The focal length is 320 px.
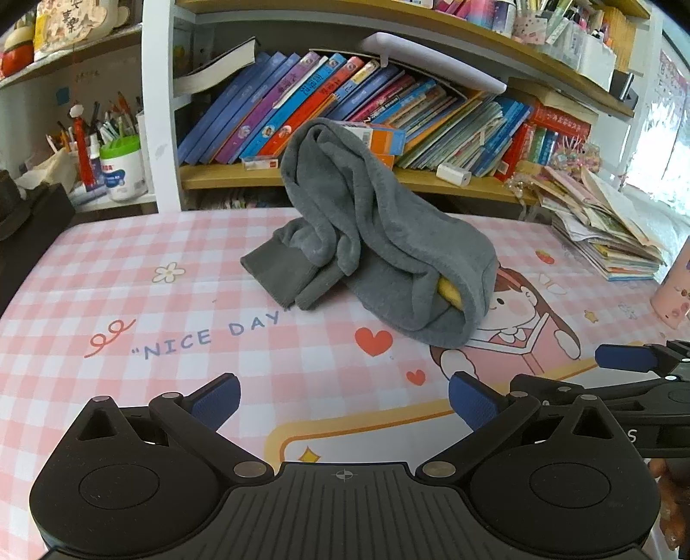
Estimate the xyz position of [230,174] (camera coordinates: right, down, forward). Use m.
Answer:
(-0.178, -0.189, 0.447)

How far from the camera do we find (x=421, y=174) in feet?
1.746

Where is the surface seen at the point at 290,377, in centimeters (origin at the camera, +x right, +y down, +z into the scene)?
(-4.4, 6.3, 24.5)

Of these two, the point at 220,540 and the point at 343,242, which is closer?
the point at 220,540

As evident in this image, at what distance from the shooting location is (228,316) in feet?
0.936

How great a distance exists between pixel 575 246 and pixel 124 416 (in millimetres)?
680

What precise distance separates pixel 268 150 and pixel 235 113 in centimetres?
8.6

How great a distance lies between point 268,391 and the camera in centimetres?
23.3

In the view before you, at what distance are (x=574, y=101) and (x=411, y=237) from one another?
1.998 feet

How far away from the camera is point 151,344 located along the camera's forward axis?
24.6 cm

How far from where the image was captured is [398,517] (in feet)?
0.146

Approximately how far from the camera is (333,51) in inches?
15.34

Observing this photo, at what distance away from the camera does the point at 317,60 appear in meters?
0.394

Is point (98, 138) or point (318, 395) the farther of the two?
point (98, 138)

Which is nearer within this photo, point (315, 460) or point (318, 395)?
point (315, 460)

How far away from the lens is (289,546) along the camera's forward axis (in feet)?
0.124

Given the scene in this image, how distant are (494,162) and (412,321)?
1.574 ft

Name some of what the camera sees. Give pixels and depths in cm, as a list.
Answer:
- pink checked table mat (130,301): 28.1 cm
- bookshelf (431,176): 53.0 cm
- grey garment (371,224): 28.2 cm
